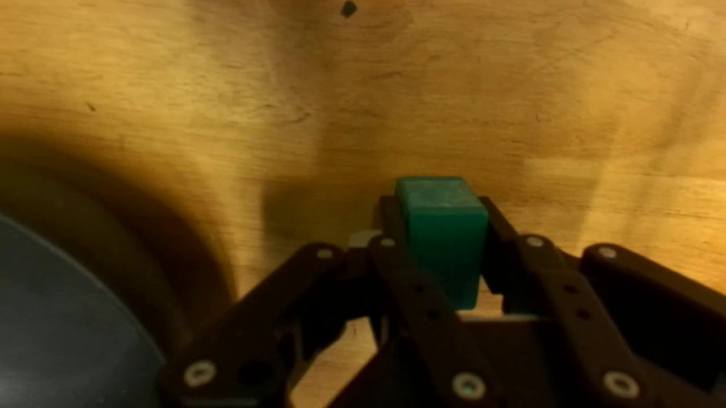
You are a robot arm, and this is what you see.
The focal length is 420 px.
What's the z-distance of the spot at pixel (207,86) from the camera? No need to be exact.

0.15 m

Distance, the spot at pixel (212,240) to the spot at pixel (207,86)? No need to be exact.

0.06 m

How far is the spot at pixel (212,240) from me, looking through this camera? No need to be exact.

0.17 m

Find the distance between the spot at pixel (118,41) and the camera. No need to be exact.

0.14 m

